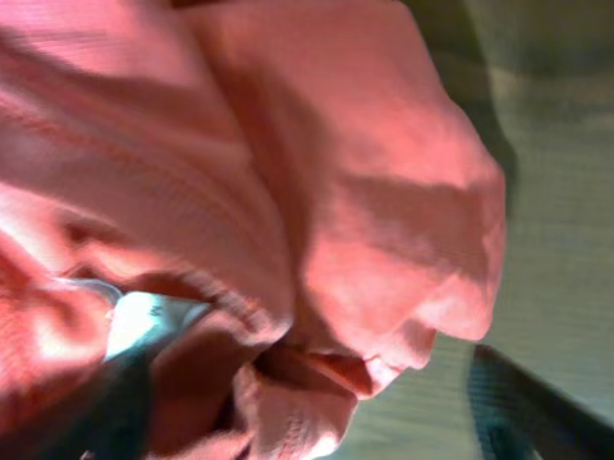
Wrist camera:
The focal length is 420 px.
### Which lies at the greater depth: pixel <352, 44> or pixel <365, 422>?
pixel <365, 422>

### farther from camera: pixel <475, 399> or pixel <248, 104>?
pixel <248, 104>

### Am I right that pixel <466, 414> is closer to the camera than pixel <537, 385>, or not?
no

### Estimate depth: pixel <81, 426>.
2.6 inches

### I want to know how far pixel <365, 422> is from pixel <352, 44>.
7.3 inches

### Estimate how far pixel <537, 385> lies from pixel <466, 414> in the physical scene.
6.2 inches

